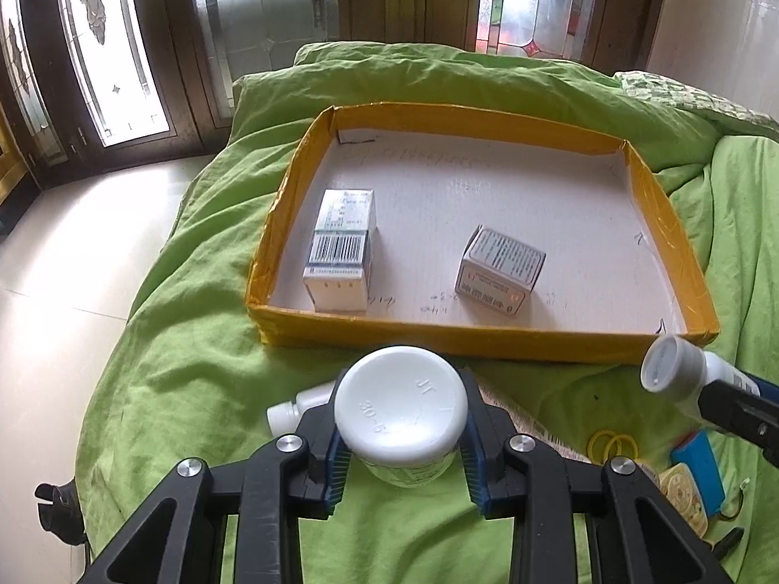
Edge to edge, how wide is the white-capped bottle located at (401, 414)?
3.3 cm

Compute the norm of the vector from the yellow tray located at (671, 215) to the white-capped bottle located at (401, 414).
28.9 cm

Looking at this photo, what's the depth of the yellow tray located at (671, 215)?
22.3 cm

